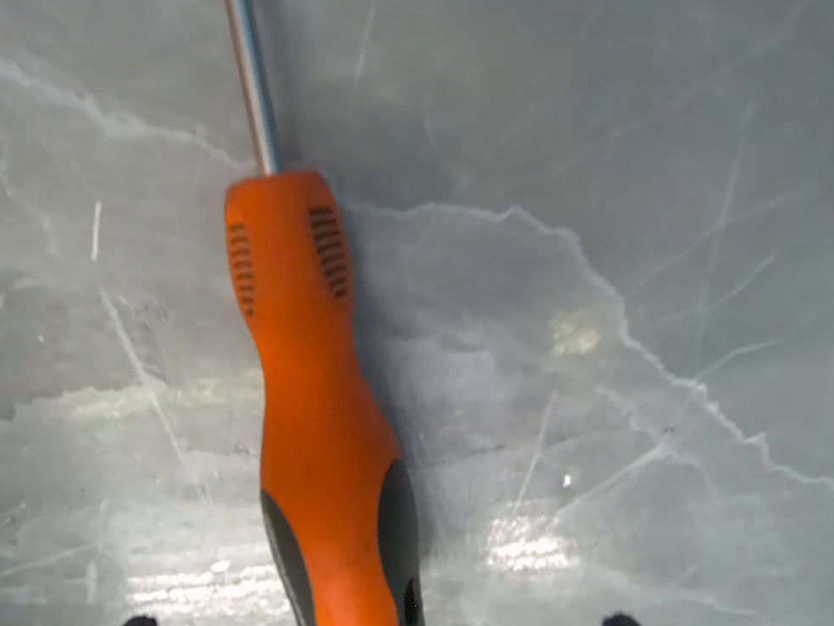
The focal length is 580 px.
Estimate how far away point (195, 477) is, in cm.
13.8
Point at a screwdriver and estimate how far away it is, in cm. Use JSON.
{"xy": [336, 495], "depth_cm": 10.9}
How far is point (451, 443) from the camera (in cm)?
13.3
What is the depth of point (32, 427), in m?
0.137
